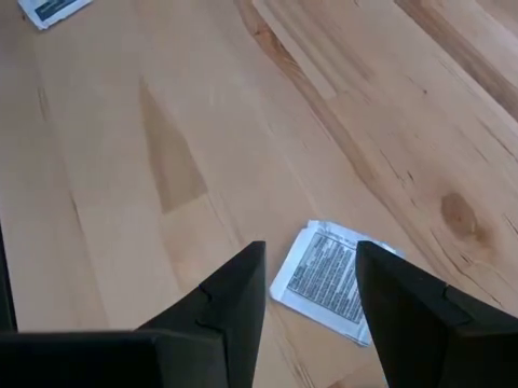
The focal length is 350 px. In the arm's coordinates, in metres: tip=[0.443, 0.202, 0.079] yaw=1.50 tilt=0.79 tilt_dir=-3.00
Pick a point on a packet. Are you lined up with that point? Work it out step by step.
Packet: pixel (327, 281)
Spot straight below the gripper: (336, 290)
Gap right in the image ~ -0.004 m
Gap up in the image ~ 0.004 m
Image right, in the arm's axes = (cos(yaw), sin(yaw)) = (cos(1.50), sin(1.50)) = (0.071, 0.997)
Image up, in the arm's axes = (-sin(yaw), cos(yaw)) = (-0.997, 0.071)
Move = gap right * image right + gap up * image up = -0.004 * (0.071, 0.997) + 0.004 * (-0.997, 0.071) = (-0.004, -0.004) m
Goal = tip + move = (0.443, 0.202) + (-0.004, -0.004) = (0.439, 0.198) m
Distance to move = sqrt((-0.004)**2 + (-0.004)**2) = 0.006 m
Lined up (within 0.02 m)? 0.006 < 0.02, so yes
